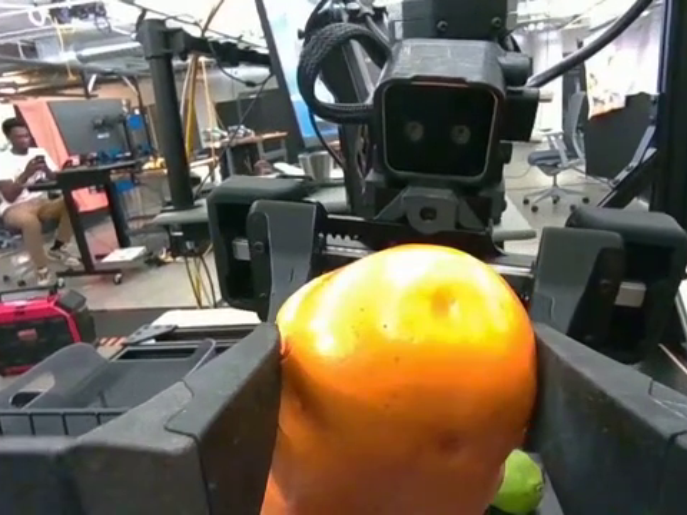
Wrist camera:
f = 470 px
- What's the depth to the surface at (25, 405)?
- 0.50 meters
- Find the depth of the surface at (67, 80).
- 5.13 meters
- Depth to the surface at (138, 221), please.
- 4.83 meters
- From the camera, how far is the surface at (681, 459)?
- 0.06 meters
- Can you see whether the surface at (279, 60) or the surface at (23, 269) is farther from the camera?
- The surface at (23, 269)
- Depth of the surface at (139, 203) from the viewer?
- 4.81 meters
